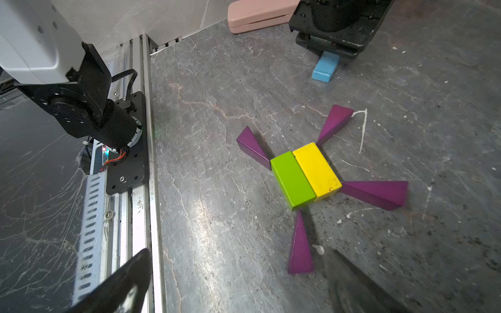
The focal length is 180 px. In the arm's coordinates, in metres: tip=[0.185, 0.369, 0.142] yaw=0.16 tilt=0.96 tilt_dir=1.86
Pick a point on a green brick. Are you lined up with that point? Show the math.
Green brick: at (300, 194)
Going straight down, the gripper lands at: (262, 255)
Error right in the image ≈ 0.048 m
Error up in the image ≈ 0.057 m
Image right, in the arm's axes = (cos(yaw), sin(yaw)) = (cos(0.16), sin(0.16)) = (0.987, 0.159)
Image up, in the arm's axes = (-sin(yaw), cos(yaw)) = (-0.159, 0.987)
Move = error right × image right + error up × image up = 0.048 × (0.987, 0.159) + 0.057 × (-0.159, 0.987) = (0.038, 0.064) m
New position = tip + move = (0.185, 0.369) + (0.038, 0.064) = (0.223, 0.433) m
Distance to move = √(0.038² + 0.064²) = 0.074 m
Lined up (within 0.02 m)? 0.074 ≥ 0.02, so no
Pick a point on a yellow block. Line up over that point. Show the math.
Yellow block: at (319, 173)
Going straight down, the gripper lands at: (262, 255)
Error right in the image ≈ 0.072 m
Error up in the image ≈ 0.080 m
Image right, in the arm's axes = (cos(yaw), sin(yaw)) = (cos(0.16), sin(0.16)) = (0.987, 0.159)
Image up, in the arm's axes = (-sin(yaw), cos(yaw)) = (-0.159, 0.987)
Move = error right × image right + error up × image up = 0.072 × (0.987, 0.159) + 0.080 × (-0.159, 0.987) = (0.058, 0.090) m
New position = tip + move = (0.185, 0.369) + (0.058, 0.090) = (0.243, 0.459) m
Distance to move = √(0.058² + 0.090²) = 0.107 m
Lined up before the move (within 0.02 m)? 0.107 ≥ 0.02, so no
